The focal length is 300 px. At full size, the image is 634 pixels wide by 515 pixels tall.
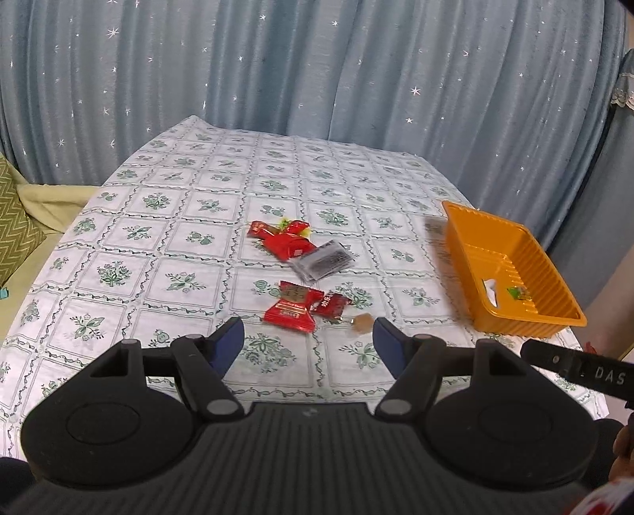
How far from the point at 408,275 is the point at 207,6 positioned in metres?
0.862

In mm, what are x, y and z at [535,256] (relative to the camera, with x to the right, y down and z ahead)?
(419, 11, 431)

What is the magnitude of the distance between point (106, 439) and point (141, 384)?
2.2cm

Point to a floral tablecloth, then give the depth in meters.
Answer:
[198, 206], 0.458 meters

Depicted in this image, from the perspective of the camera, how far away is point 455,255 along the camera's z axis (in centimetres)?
42.9

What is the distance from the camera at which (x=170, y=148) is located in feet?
2.042

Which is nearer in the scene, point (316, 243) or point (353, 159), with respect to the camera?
point (316, 243)

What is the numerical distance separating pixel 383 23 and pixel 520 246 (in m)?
0.735

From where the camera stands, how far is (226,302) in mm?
319

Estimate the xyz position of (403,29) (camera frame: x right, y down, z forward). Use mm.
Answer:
(295, -690, 696)

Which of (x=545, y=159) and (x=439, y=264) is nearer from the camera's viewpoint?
(x=439, y=264)

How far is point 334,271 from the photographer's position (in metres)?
0.394

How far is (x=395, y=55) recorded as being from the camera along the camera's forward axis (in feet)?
2.466

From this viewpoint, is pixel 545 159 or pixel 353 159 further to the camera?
pixel 545 159

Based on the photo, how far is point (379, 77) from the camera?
0.803 m

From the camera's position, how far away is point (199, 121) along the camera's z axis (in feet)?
2.528

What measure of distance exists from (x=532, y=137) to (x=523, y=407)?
139.4cm

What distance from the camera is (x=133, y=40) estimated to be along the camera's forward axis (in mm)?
599
